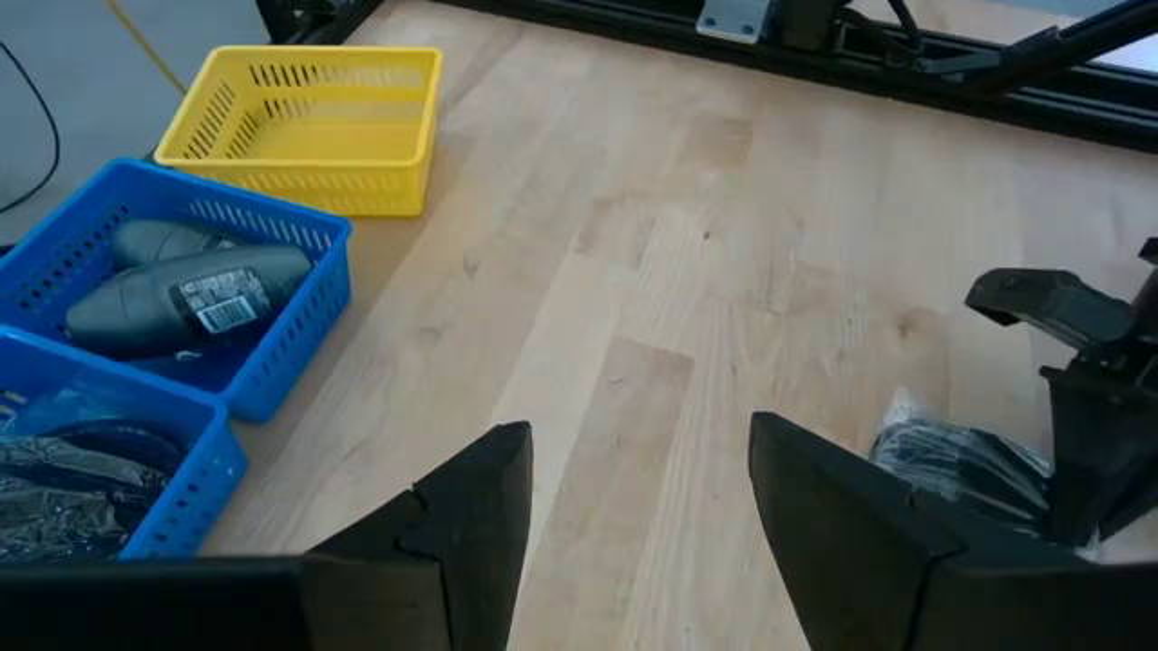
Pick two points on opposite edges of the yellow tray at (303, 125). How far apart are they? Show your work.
True size ≈ 15.6 cm
Edges: (169, 129), (435, 132)
Size in pixels = √((435 − 169)² + (132 − 129)²) = 266 px
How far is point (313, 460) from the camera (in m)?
0.297
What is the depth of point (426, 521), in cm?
6.6
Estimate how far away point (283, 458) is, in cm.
29.7
